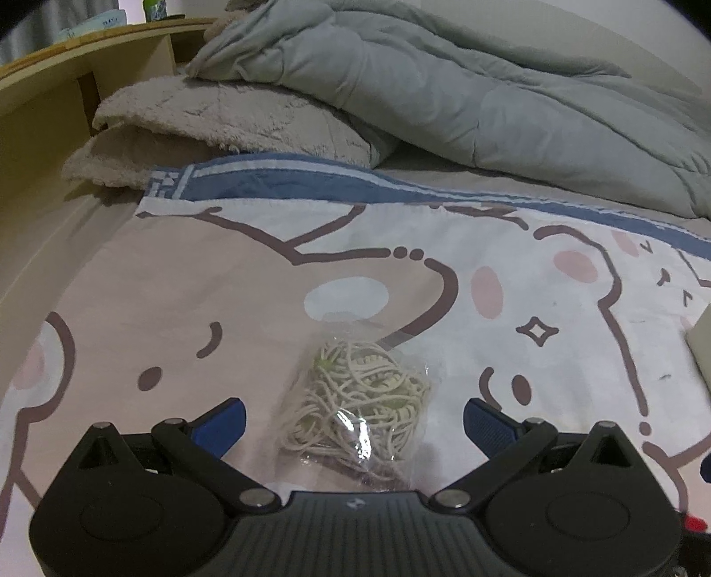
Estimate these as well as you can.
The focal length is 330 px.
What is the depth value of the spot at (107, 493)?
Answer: 4.9 centimeters
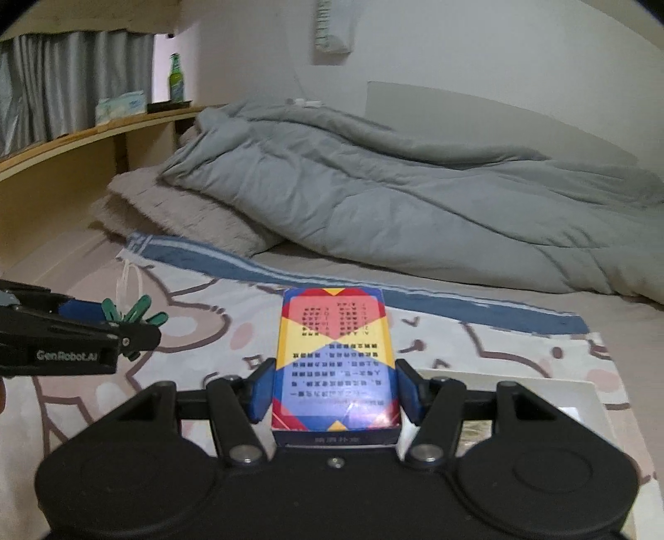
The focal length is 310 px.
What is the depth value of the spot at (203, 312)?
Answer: 47.4 centimeters
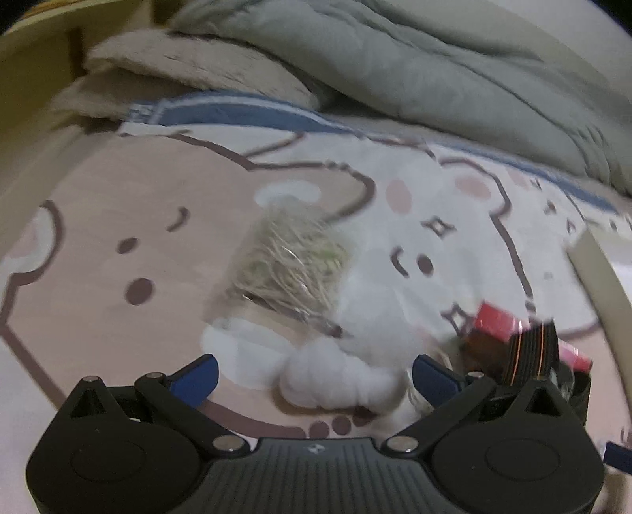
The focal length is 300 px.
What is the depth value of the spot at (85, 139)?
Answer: 35.7 centimeters
